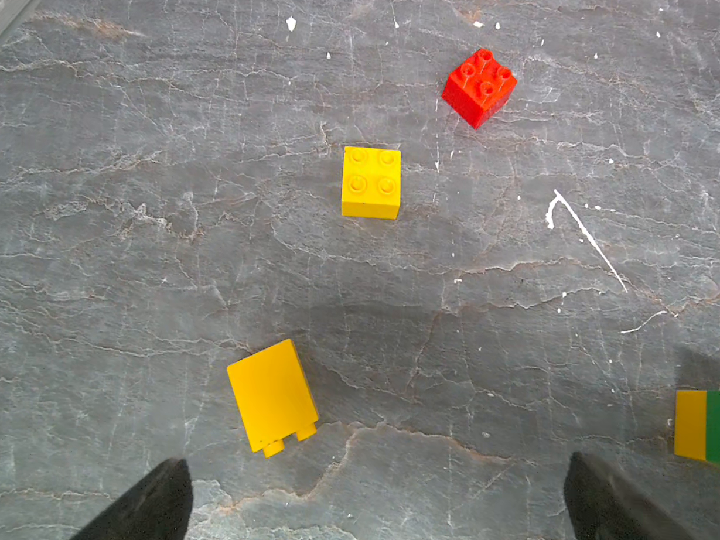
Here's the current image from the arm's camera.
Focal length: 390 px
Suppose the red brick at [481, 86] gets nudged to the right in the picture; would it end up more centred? No.
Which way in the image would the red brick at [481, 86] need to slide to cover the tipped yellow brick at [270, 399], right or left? Left.
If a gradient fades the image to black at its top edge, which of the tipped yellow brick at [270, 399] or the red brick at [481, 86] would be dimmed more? The red brick.
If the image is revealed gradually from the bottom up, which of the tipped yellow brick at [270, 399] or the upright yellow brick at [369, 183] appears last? The upright yellow brick.
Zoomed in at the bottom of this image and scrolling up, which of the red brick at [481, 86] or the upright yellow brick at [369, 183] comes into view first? The upright yellow brick.
